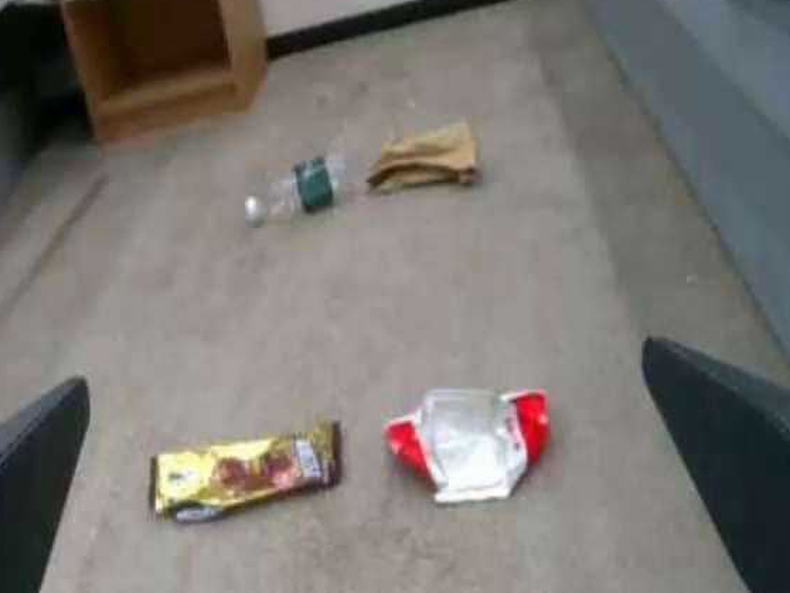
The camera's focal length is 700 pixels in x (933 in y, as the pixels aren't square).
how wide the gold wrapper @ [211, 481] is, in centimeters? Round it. In reality, the gold wrapper @ [211, 481] is 6 centimeters wide.
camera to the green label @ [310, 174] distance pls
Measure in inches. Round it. In camera coordinates, the green label @ [310, 174] has a depth of 46 inches.
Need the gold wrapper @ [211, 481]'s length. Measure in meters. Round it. In real life, the gold wrapper @ [211, 481] is about 0.20 meters long.
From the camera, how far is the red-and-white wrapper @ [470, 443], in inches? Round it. From the lens, the red-and-white wrapper @ [470, 443] is about 26 inches away.
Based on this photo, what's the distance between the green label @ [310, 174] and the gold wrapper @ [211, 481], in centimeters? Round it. From the green label @ [310, 174] to the gold wrapper @ [211, 481] it is 53 centimeters.
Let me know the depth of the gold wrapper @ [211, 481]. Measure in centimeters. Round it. The gold wrapper @ [211, 481] has a depth from the camera of 74 centimeters.
